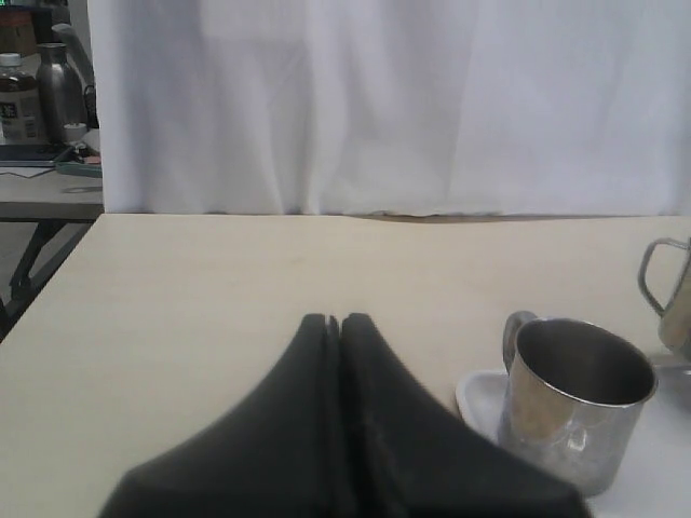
Point 188,94 appears at a camera distance of sixty-two centimetres.
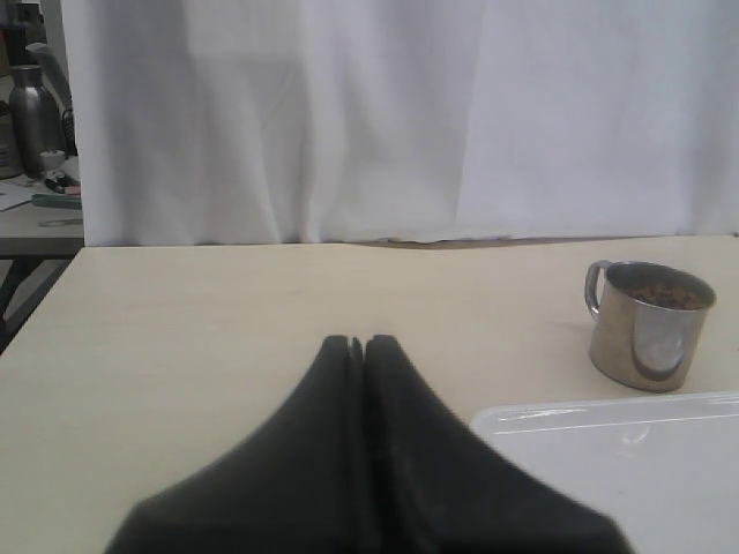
Point 315,67 appears at a camera distance of sixty centimetres.
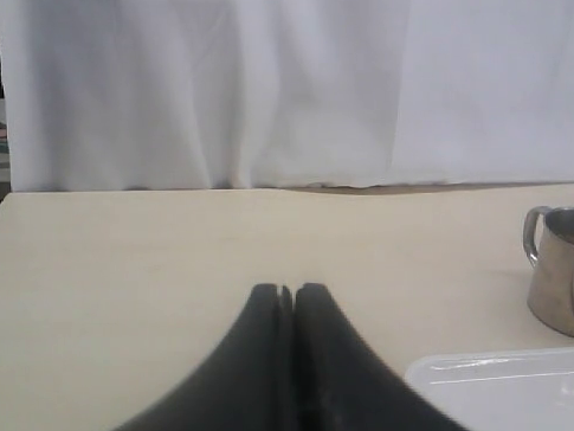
Point 281,333 appears at a camera distance of ten centimetres.
